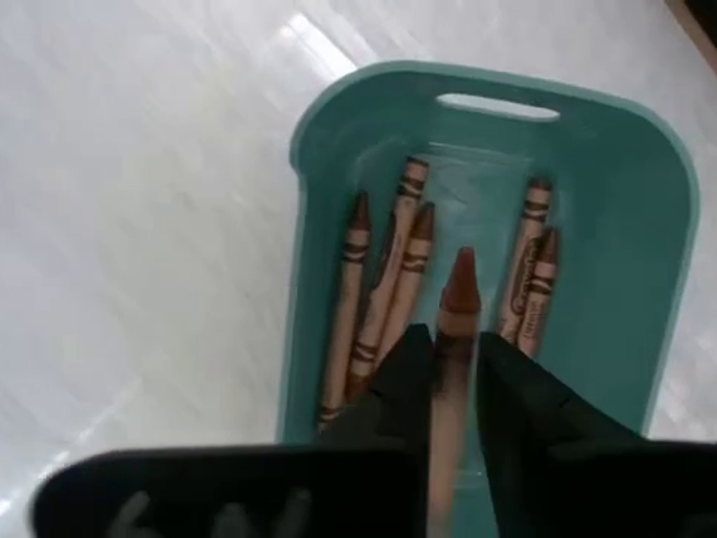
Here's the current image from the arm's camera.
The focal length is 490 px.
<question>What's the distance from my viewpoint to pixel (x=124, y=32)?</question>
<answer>6.5 inches</answer>
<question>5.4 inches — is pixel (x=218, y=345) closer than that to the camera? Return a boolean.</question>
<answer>false</answer>
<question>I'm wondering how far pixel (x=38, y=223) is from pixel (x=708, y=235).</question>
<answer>9.5 inches</answer>
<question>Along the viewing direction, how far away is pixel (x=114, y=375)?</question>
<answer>7.2 inches</answer>
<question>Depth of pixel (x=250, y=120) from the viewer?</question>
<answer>6.6 inches</answer>
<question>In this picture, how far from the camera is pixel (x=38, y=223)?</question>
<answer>6.9 inches</answer>
